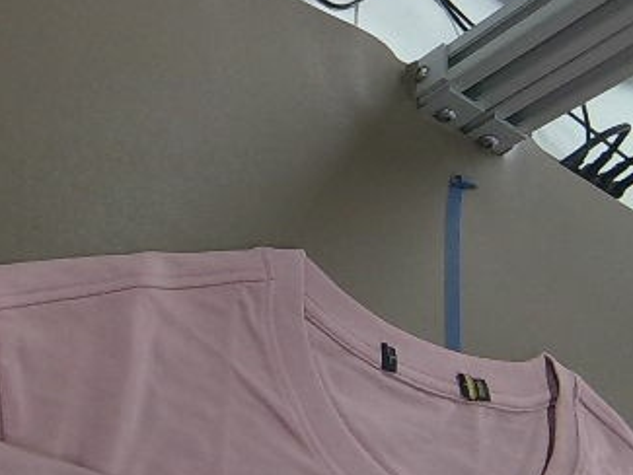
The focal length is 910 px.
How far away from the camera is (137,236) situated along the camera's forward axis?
351mm

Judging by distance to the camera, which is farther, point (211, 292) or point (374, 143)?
point (374, 143)

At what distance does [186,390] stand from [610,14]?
0.26 m

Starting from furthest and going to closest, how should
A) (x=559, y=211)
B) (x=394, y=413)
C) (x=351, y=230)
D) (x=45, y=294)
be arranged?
(x=559, y=211) → (x=351, y=230) → (x=394, y=413) → (x=45, y=294)

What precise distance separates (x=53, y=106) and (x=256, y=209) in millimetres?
100

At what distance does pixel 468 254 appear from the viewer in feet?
1.58

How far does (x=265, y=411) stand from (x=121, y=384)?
0.06m

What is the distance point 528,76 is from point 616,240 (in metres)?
0.16

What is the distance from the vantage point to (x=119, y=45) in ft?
1.25

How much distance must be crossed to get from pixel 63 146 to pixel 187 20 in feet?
0.34

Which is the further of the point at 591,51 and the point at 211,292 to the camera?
the point at 591,51

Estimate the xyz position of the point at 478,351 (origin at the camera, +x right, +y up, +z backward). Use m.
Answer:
(0.077, -0.054, -0.456)

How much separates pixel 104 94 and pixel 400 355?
17.5 centimetres

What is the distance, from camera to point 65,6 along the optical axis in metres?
0.37

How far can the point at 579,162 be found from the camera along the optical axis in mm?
666

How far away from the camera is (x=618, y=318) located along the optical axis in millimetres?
548

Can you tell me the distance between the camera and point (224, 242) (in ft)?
1.24

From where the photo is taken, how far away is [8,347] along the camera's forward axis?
0.972ft

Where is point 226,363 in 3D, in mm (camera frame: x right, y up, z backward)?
(-35, -49, -356)

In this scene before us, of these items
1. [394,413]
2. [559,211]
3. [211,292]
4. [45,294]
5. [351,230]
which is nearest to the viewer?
[45,294]

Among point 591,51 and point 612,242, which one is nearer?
point 591,51

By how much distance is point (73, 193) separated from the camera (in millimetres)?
339

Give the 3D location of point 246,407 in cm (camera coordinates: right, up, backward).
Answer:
(-2.7, -6.5, -35.3)
